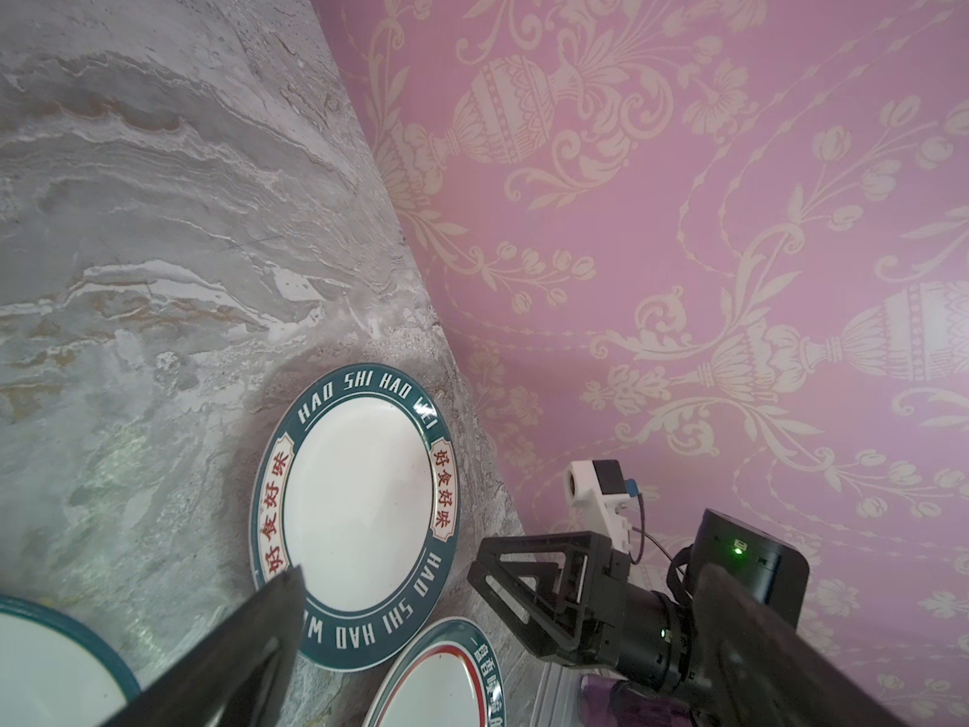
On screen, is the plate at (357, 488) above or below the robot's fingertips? above
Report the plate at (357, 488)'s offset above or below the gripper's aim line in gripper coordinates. down by 4.6 inches
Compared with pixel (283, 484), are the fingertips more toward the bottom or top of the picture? bottom
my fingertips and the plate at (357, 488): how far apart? approx. 8.5 inches
